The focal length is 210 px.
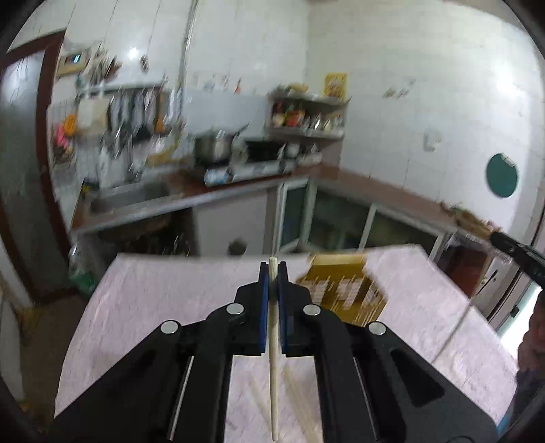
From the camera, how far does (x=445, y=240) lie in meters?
0.920

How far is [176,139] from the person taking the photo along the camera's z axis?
129.3cm

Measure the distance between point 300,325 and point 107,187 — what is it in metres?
1.425

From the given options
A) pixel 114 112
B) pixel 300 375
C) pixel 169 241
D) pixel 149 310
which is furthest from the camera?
pixel 169 241

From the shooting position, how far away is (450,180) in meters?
1.229

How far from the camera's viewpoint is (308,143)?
205.4cm

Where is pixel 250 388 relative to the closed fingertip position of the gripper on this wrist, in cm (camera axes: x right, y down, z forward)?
(-3.5, 24.5, 12.9)

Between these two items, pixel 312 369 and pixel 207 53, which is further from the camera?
pixel 207 53

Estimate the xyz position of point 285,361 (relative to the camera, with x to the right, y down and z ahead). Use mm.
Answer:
(24, 258, 315)

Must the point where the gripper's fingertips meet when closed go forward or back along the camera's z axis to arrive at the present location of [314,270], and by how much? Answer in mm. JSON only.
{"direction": "forward", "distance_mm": 216}

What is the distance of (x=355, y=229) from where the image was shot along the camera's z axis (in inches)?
56.39

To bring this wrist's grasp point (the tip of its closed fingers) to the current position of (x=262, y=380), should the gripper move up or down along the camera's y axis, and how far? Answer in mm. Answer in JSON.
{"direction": "down", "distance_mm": 238}

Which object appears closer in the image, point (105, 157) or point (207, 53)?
point (105, 157)

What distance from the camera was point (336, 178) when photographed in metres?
1.565

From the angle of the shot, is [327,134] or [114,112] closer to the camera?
[114,112]

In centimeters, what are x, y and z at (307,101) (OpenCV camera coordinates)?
(34.3, -112.6, 179.9)

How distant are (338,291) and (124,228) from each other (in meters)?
0.931

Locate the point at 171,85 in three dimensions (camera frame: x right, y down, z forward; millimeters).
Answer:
(-687, -904, 1105)

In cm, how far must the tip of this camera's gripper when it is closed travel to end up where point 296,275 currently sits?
42.9

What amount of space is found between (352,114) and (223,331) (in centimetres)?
208.4

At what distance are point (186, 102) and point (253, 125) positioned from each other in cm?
68.3

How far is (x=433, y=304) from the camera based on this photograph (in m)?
0.425

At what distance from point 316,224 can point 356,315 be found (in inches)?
55.76

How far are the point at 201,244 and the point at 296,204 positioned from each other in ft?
2.624

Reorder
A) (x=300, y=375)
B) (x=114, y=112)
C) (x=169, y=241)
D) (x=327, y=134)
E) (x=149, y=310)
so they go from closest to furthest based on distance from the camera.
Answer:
(x=300, y=375) < (x=149, y=310) < (x=114, y=112) < (x=169, y=241) < (x=327, y=134)

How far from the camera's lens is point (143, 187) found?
41.09 inches

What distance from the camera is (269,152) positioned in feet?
4.736
